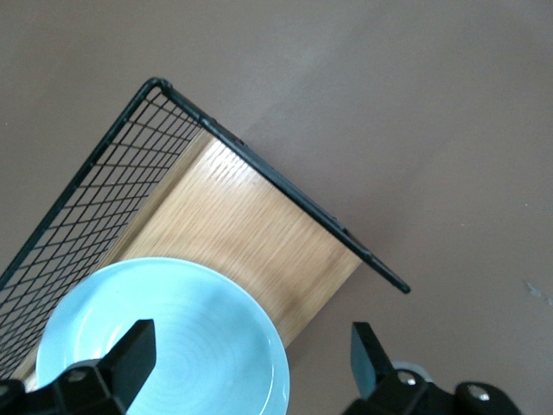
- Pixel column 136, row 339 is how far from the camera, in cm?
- Roughly 13.0 centimetres from the viewpoint.
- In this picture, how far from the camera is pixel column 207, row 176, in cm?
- Pixel column 207, row 176 sits about 24.4 centimetres away.
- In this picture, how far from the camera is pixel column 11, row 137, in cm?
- Around 40.6 centimetres.
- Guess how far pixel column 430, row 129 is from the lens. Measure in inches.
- Its depth is about 15.4 inches.
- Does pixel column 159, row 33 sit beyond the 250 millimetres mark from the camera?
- Yep
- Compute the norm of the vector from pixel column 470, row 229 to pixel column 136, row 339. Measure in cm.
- Around 39.5 centimetres, point to point.
